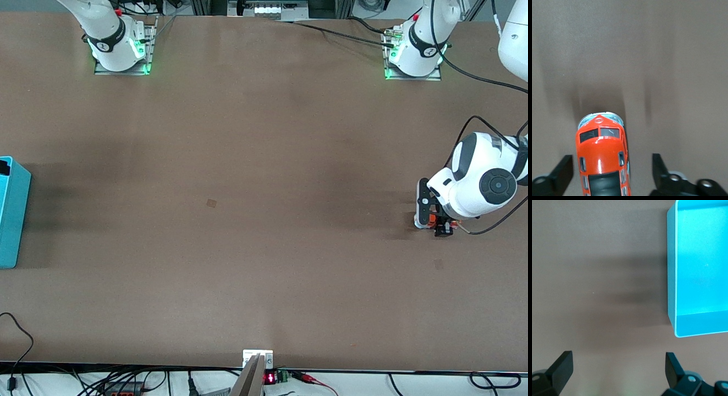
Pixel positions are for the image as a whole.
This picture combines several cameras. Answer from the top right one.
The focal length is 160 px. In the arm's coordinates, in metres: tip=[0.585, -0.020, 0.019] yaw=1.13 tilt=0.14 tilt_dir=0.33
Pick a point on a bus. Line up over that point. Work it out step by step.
Bus: pixel (601, 158)
Spot straight below the gripper: (613, 159)
Gap right in the image: about -0.011 m
Gap up in the image: about 0.017 m
Image right, in the arm's axes = (cos(yaw), sin(yaw)) = (cos(1.13), sin(1.13)) = (0.427, 0.904)
Image up, in the arm's axes = (-sin(yaw), cos(yaw)) = (-0.904, 0.427)
Move = gap right * image right + gap up * image up = -0.011 * (0.427, 0.904) + 0.017 * (-0.904, 0.427) = (-0.020, -0.003) m
Goal = tip + move = (0.585, -0.020) + (-0.020, -0.003) = (0.565, -0.023) m
Length of the move = sqrt((-0.020)^2 + (-0.003)^2) = 0.02022 m
Lined up already (within 0.02 m)? 0.02022 >= 0.02, so no
